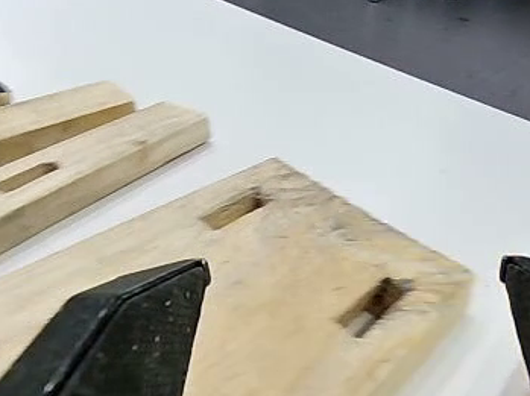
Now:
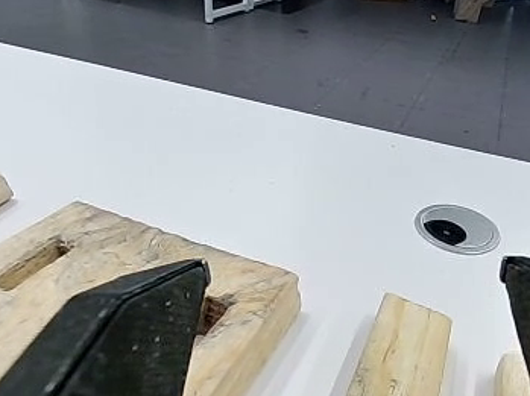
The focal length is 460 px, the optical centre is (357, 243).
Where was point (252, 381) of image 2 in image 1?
[413, 372]
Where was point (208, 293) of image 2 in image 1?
[387, 275]
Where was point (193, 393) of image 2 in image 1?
[368, 374]
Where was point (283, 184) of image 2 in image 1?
[455, 176]
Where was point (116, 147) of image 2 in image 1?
[302, 111]
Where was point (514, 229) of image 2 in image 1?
out of view
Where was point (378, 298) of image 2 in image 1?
out of view
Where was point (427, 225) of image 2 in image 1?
out of view
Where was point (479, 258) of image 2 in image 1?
out of view
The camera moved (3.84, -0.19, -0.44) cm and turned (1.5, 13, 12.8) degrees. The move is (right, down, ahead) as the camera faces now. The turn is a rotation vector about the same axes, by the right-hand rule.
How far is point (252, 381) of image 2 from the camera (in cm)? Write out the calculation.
Same point in image 1: (413, 372)
Lens distortion: small
Corrected for the turn = (413, 372) rotated by (-1.5, -13, -12.8) degrees = (338, 380)
Shift in x = 338 - 252 = 86 px
Pixels from centre = 338 - 357 = -19 px
Depth = (focal length * move right - pixels from centre * move ahead) / shift = (460 * 3.84 - (-19) * (-0.44)) / 86 = (1766.4 - 8.36) / 86 = 1758.04 / 86 = 20.4 cm
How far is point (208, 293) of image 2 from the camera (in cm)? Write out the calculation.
Same point in image 1: (387, 275)
Lens distortion: small
Corrected for the turn = (387, 275) rotated by (-1.5, -13, -12.8) degrees = (291, 292)
Shift in x = 291 - 208 = 83 px
Pixels from centre = 291 - 357 = -66 px
Depth = (focal length * move right - pixels from centre * move ahead) / shift = (460 * 3.84 - (-66) * (-0.44)) / 83 = (1766.4 - 29.04) / 83 = 1737.36 / 83 = 20.9 cm
